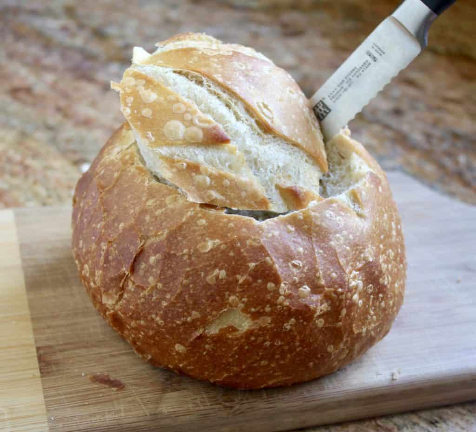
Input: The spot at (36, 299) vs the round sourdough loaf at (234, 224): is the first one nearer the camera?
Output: No.
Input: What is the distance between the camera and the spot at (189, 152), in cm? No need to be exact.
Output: 52 centimeters.
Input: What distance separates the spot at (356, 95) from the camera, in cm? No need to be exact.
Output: 54 centimeters.
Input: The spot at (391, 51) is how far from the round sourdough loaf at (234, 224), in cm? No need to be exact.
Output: 12 centimeters.
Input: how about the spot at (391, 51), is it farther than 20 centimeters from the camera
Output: Yes.
